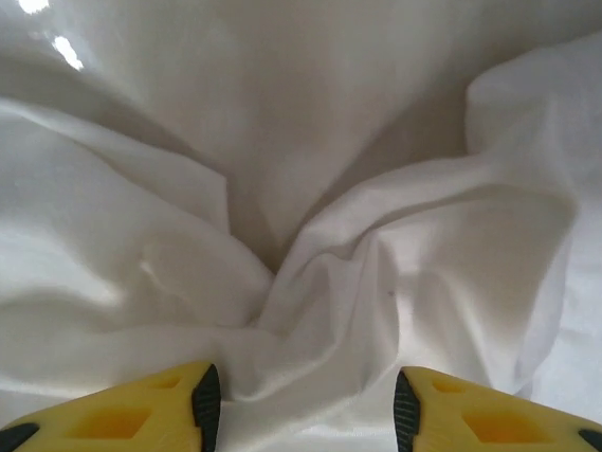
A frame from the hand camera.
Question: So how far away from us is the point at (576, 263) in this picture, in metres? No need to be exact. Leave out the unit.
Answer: 0.11

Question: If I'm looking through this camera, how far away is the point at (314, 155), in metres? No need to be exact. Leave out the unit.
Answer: 0.09

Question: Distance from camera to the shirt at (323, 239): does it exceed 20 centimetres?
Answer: No.

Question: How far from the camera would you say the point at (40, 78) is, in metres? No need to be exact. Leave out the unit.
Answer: 0.07

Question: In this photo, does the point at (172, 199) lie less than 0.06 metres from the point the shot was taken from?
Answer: No.

